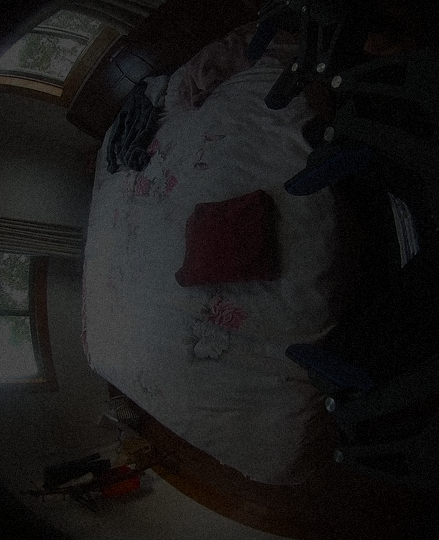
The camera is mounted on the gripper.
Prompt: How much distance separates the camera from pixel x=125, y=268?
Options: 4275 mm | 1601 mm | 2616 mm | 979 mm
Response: 979 mm

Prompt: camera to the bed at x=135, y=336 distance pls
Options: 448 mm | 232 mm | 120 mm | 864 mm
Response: 864 mm

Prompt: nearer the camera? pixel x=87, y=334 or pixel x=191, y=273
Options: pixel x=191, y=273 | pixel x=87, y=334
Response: pixel x=191, y=273

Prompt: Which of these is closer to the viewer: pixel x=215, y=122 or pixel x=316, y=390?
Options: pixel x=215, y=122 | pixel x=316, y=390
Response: pixel x=316, y=390

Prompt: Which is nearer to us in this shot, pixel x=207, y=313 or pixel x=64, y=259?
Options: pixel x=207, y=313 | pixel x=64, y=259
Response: pixel x=207, y=313

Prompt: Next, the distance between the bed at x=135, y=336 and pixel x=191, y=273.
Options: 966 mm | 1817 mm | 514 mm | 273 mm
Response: 514 mm

